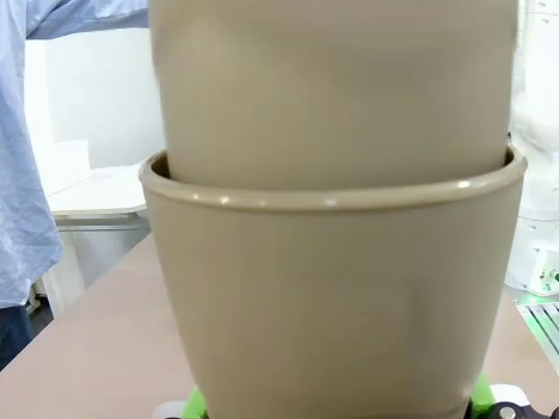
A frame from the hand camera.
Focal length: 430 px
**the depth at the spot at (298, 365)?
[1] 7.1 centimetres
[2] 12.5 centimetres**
[1]

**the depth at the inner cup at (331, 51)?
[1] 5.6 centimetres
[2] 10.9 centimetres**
[1]

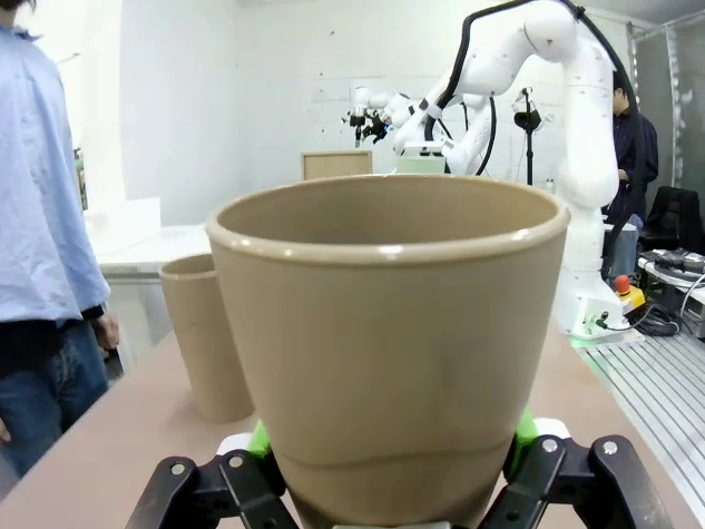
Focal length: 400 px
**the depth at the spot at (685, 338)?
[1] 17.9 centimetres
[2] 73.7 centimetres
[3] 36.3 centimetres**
[2]

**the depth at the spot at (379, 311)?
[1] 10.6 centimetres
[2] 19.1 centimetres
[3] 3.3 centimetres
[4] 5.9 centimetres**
[4]

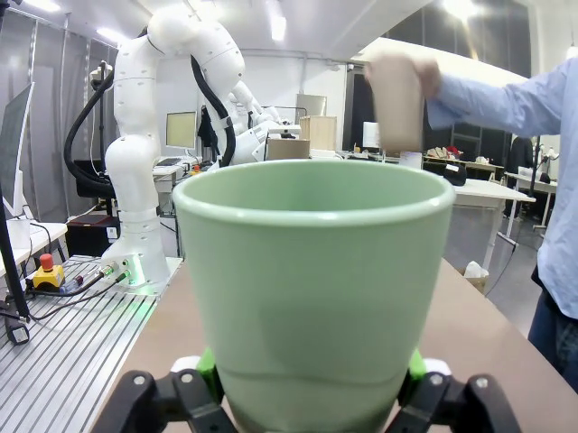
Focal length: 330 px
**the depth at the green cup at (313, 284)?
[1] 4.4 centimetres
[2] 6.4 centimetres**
[2]

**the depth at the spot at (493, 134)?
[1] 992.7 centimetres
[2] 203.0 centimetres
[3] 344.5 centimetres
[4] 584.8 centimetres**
[4]

